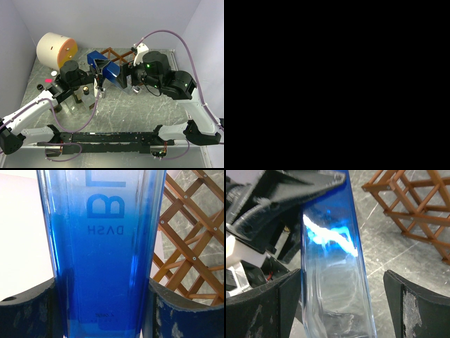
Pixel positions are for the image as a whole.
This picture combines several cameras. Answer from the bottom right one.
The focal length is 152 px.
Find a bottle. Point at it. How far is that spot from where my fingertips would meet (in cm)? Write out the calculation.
Where the fingertips would meet: pixel (343, 272), depth: about 14.9 cm
Bottle: pixel (334, 257), depth: about 14.7 cm
Ahead = object depth - fingertip depth = 14.7 - 14.9 = -0.2 cm
Right of the fingertips: about -0.8 cm
Down from the fingertips: about -1.4 cm
Distance = sqrt(ahead^2 + right^2 + down^2) = sqrt((-0.2)^2 + (-0.8)^2 + (-1.4)^2) = 1.6 cm
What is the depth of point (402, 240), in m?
0.534
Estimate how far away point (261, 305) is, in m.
0.080
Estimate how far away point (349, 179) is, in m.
0.168
